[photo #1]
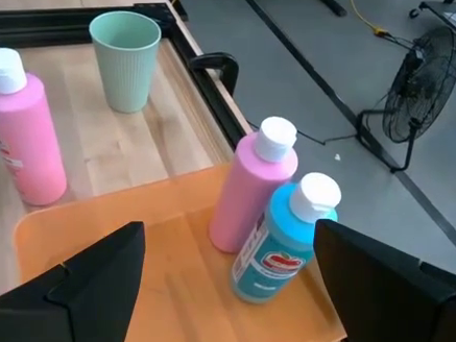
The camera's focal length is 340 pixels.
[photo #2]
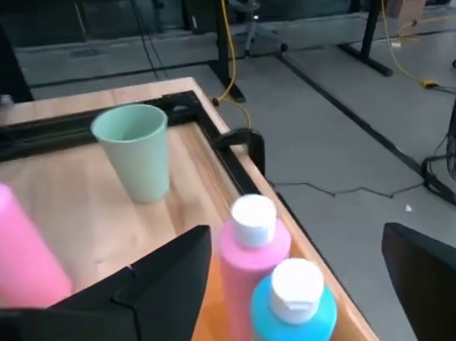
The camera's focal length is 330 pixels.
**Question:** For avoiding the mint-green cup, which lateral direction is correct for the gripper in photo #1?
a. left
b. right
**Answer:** b. right

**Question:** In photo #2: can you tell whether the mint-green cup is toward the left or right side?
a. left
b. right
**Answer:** a. left

